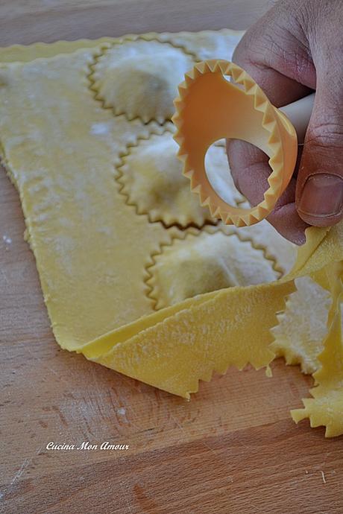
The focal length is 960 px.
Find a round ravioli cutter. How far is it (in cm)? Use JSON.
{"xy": [236, 121], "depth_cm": 34.5}
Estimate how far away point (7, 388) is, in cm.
41.6
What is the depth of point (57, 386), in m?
0.418
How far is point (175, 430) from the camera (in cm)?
40.9
